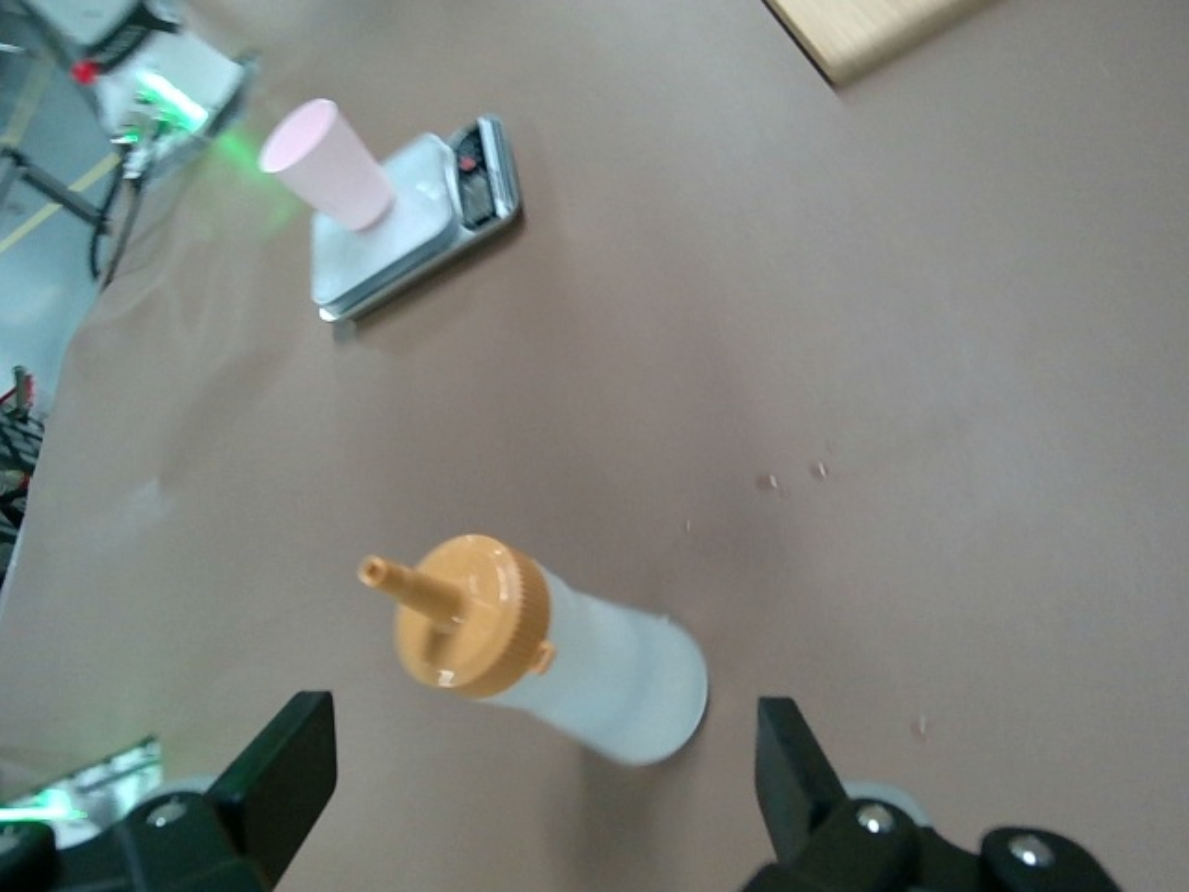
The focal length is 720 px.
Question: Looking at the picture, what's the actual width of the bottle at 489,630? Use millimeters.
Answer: 47 millimeters

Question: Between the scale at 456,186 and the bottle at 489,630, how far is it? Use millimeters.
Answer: 481 millimeters

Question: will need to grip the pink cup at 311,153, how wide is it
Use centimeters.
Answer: 6.6 centimeters

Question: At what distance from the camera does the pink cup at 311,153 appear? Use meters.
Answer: 0.545 meters

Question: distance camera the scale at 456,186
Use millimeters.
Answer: 607 millimeters

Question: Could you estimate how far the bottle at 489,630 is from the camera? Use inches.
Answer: 8.8 inches

